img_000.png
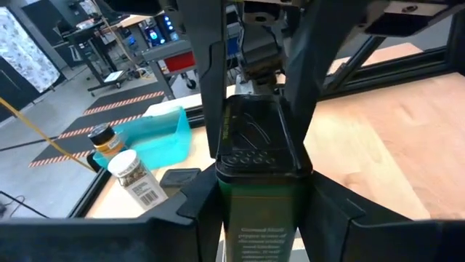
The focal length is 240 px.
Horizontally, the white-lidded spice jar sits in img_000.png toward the left.
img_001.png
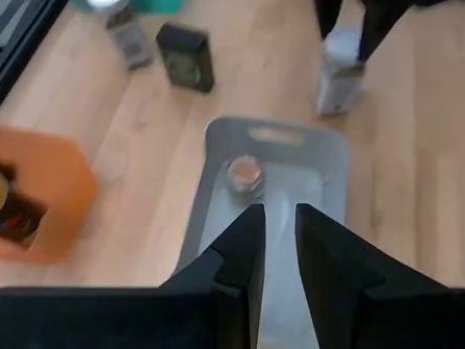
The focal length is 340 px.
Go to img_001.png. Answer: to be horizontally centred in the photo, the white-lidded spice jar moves left.
